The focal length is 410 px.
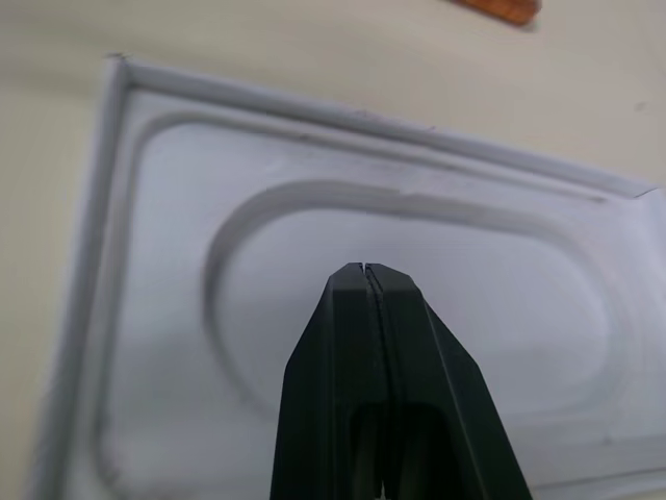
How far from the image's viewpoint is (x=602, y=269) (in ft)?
0.474

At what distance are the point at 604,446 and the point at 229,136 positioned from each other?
5.17 inches

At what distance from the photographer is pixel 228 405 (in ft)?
0.273

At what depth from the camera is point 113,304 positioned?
83 mm

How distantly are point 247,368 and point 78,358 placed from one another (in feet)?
0.106

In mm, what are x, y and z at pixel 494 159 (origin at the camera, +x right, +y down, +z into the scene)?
(56, -30, 137)

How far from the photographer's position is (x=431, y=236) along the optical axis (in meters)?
0.122

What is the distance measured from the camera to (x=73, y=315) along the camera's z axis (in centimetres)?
7.9

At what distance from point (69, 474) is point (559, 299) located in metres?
0.139

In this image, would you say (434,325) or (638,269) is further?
(638,269)

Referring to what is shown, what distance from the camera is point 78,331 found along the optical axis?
7.9cm

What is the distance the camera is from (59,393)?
0.074m

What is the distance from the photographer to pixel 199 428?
8.0 cm

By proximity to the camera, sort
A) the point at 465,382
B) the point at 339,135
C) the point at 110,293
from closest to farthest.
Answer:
the point at 465,382 → the point at 110,293 → the point at 339,135

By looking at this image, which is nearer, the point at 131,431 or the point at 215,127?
the point at 131,431

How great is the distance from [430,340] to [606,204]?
13.1 cm

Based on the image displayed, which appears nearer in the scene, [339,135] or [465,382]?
[465,382]

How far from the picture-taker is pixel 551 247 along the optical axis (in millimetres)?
140

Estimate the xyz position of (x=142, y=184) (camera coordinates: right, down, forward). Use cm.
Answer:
(-4.3, -1.5, 9.6)

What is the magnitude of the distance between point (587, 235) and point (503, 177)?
4.1 cm

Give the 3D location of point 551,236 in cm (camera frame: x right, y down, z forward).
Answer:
(7.8, -0.4, 14.2)

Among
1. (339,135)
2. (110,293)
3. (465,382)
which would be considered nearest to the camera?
(465,382)

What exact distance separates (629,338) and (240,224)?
131 millimetres
